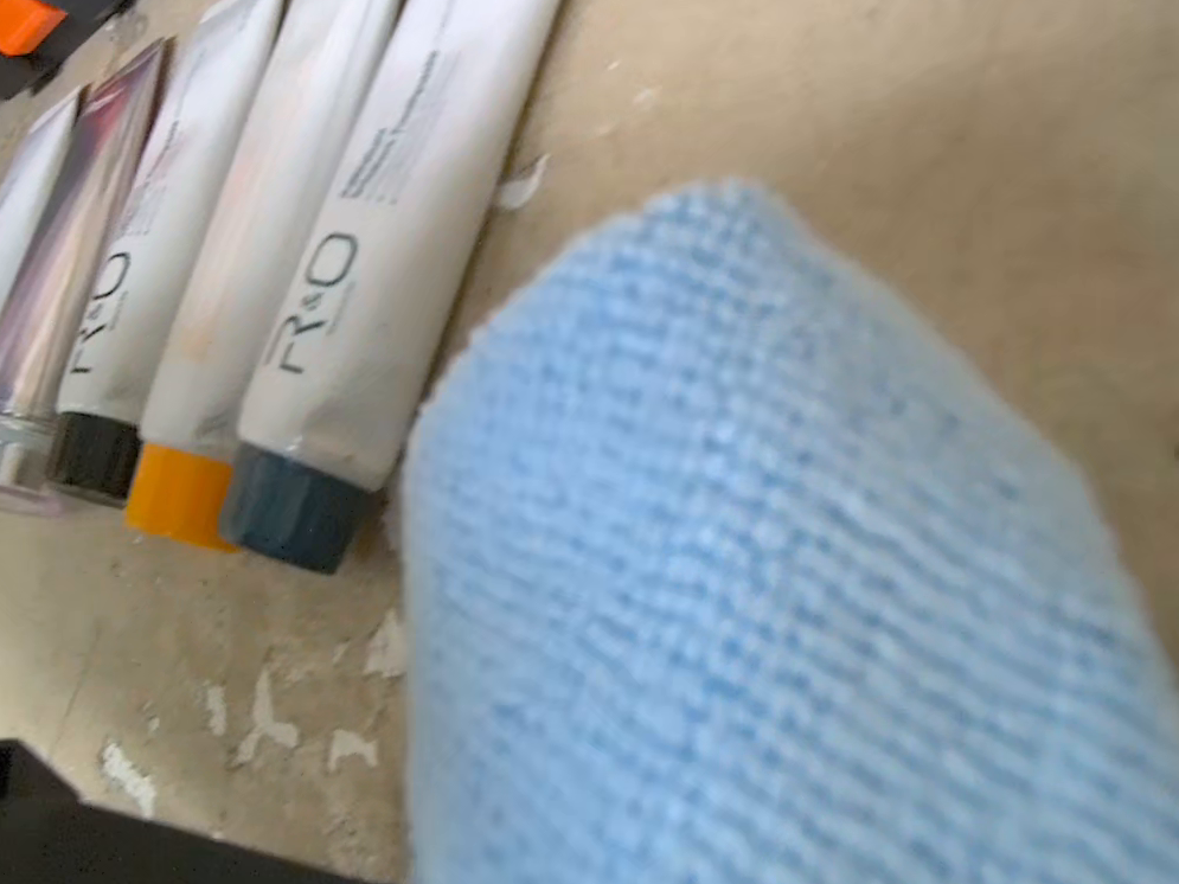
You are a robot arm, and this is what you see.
Was the camera aimed too far left to have the tube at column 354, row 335 centred?
no

Say the tube is blown rightward. Does it drift toward the edge or the middle of the image?
the middle

